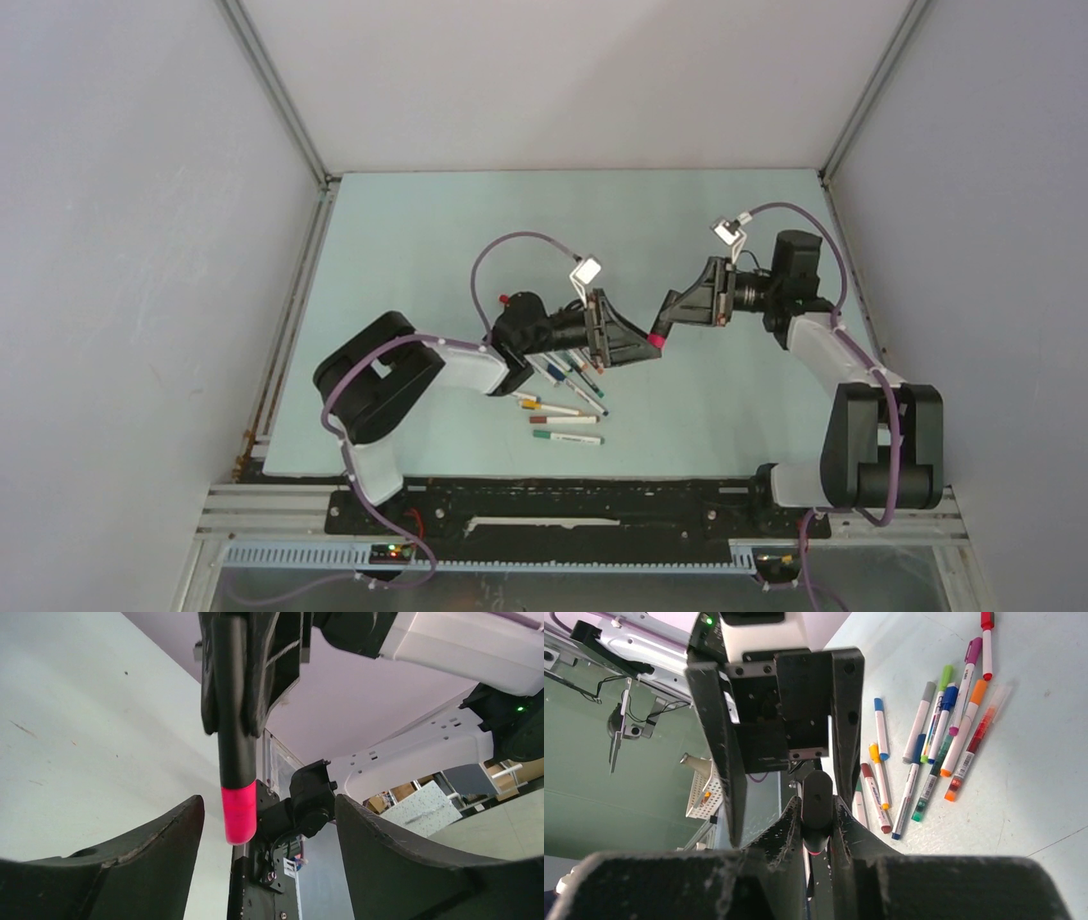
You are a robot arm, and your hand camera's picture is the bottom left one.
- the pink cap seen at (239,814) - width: 16 mm
